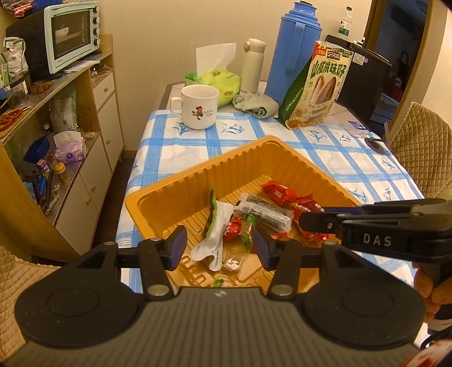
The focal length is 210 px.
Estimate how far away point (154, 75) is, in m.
1.072
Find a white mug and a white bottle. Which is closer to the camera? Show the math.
White mug: pixel (200, 100), depth ≈ 40.8 cm
White bottle: pixel (254, 47), depth ≈ 56.9 cm
Comparison: 40.8 < 56.9
Closer: white mug
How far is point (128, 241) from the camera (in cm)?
26.0
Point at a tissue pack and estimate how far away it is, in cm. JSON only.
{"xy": [225, 80], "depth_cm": 53.3}
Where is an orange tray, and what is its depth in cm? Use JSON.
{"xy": [176, 200], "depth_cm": 27.6}
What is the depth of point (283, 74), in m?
0.547
